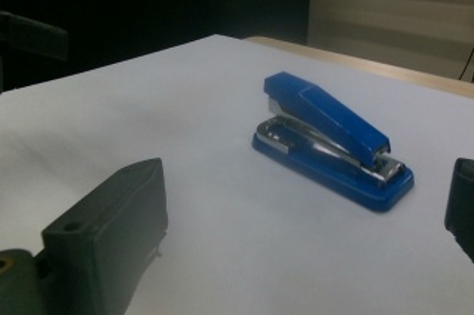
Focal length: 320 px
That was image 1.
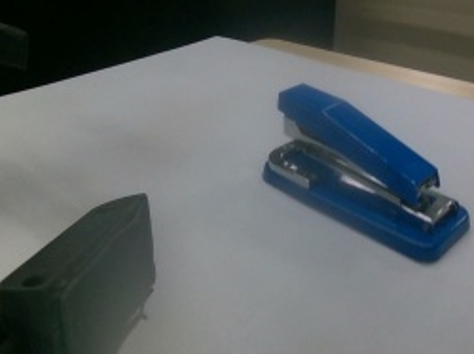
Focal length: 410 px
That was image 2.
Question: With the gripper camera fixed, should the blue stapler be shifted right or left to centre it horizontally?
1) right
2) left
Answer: 2) left

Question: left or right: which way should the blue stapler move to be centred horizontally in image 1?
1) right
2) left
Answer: 2) left

